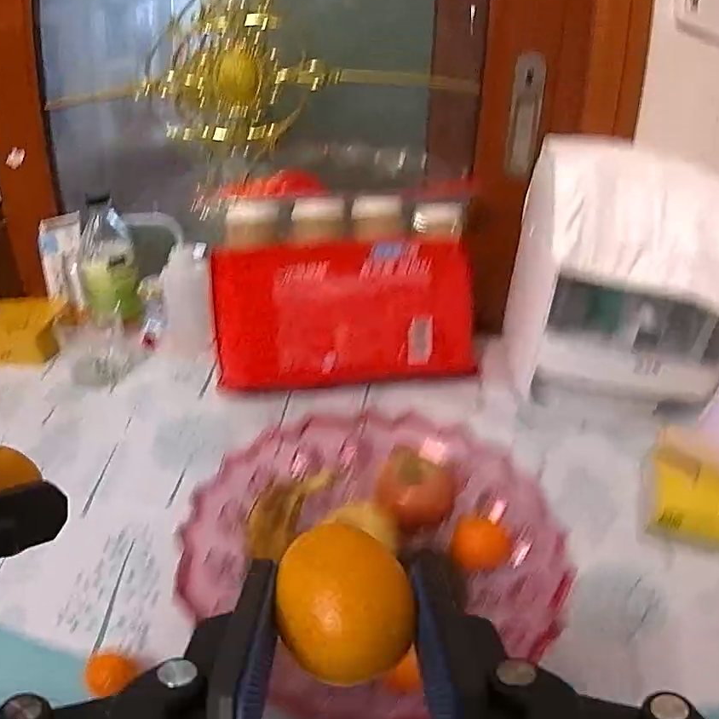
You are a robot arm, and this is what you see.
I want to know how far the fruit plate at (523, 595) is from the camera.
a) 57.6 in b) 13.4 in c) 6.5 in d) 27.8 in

b) 13.4 in

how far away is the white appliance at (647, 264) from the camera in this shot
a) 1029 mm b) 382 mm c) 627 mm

b) 382 mm

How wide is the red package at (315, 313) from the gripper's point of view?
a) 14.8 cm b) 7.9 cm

a) 14.8 cm

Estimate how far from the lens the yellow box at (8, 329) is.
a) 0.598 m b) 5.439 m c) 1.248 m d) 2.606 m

a) 0.598 m

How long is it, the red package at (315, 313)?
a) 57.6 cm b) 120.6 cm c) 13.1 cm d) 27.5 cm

d) 27.5 cm

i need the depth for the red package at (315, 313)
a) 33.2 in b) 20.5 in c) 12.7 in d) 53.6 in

b) 20.5 in

